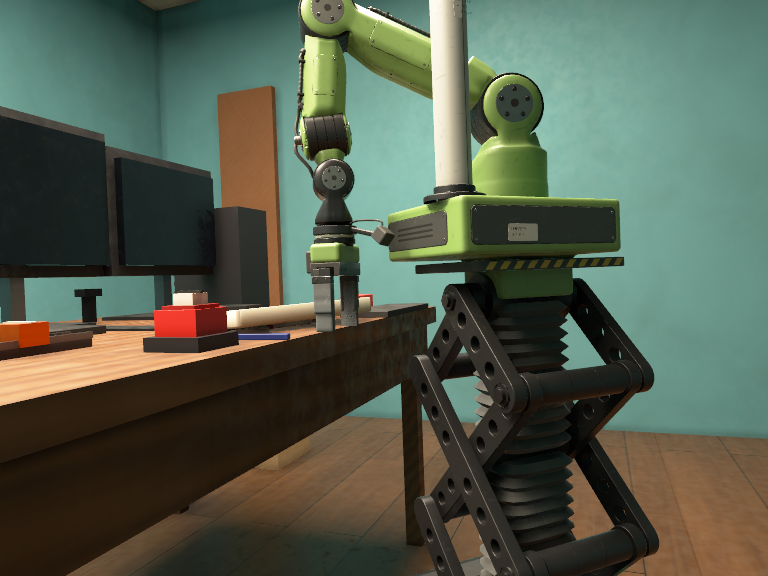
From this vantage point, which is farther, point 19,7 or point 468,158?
point 19,7

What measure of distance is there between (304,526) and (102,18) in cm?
321.9

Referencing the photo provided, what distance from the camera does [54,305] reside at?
10.340 feet

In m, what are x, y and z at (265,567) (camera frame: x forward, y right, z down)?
(1.707, -0.348, 0.821)

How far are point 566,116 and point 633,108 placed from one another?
32.4 centimetres

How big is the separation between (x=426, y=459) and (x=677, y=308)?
1.459 metres

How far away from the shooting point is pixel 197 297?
2.912 feet

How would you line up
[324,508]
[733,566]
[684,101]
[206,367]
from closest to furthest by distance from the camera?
1. [206,367]
2. [733,566]
3. [324,508]
4. [684,101]

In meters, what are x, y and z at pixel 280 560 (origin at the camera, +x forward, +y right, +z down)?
(1.747, -0.311, 0.819)

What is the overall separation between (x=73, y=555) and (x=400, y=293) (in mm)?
2844

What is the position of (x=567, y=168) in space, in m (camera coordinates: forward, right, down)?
(3.056, 0.965, -0.628)

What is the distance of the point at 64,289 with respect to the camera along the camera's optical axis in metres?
3.213

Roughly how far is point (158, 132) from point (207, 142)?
0.388 m

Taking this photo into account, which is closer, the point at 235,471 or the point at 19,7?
the point at 235,471

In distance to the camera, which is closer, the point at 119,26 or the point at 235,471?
the point at 235,471

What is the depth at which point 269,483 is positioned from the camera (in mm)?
2414

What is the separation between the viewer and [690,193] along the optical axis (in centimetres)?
286.0

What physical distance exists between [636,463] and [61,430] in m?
2.461

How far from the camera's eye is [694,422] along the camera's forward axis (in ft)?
9.465

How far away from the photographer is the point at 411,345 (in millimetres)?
1677

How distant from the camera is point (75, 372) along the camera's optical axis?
2.271 feet

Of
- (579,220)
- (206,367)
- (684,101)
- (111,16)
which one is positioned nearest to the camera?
(206,367)

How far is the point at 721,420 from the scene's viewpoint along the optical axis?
284.4 centimetres
